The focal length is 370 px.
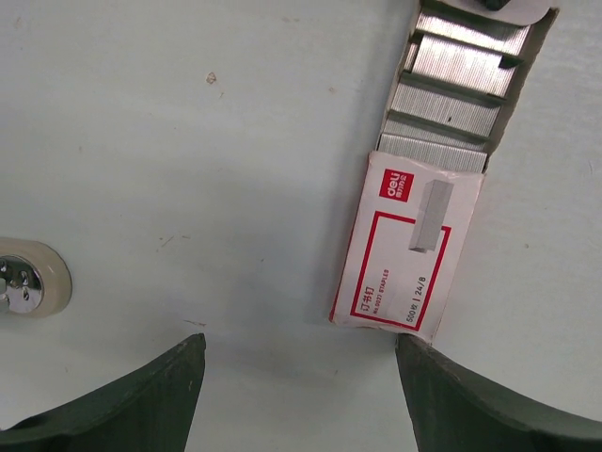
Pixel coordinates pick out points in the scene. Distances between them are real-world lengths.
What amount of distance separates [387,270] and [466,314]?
4.4 cm

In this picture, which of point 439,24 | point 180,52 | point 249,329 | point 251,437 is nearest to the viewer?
point 439,24

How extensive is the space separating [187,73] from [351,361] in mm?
139

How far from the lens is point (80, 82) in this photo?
145 millimetres

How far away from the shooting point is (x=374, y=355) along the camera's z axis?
6.50 inches

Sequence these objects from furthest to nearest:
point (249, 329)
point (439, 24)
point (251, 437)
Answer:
point (251, 437) → point (249, 329) → point (439, 24)

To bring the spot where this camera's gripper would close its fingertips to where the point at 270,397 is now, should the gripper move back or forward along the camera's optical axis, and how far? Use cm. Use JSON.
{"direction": "forward", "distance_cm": 3.6}

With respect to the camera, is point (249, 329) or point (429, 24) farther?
point (249, 329)

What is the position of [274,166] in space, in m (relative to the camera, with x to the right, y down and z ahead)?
(-0.012, -0.024, 0.143)

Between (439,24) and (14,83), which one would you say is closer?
(439,24)

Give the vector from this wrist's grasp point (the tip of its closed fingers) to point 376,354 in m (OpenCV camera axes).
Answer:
(0.034, 0.039, 0.015)

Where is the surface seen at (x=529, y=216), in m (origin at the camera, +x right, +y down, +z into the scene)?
(0.082, -0.005, 0.133)

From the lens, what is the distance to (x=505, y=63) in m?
0.111

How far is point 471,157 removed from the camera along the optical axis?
4.64 inches

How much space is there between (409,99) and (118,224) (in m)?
0.133

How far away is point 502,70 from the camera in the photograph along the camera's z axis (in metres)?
0.112

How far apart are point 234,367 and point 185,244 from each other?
0.067 metres

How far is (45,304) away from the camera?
17.1cm

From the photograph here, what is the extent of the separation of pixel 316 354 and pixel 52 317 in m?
0.142

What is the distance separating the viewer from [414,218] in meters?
0.129

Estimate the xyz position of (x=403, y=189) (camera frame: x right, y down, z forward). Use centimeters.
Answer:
(3.4, -1.3, 12.6)

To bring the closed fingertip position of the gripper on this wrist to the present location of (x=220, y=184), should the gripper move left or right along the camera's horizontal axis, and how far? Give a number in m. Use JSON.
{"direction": "left", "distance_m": 0.032}

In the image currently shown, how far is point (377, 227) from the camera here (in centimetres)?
13.3

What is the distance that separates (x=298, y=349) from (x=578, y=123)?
14.0cm

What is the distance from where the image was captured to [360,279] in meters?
0.141

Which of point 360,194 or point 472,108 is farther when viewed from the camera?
point 360,194

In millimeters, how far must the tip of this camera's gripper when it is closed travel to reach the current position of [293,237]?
14
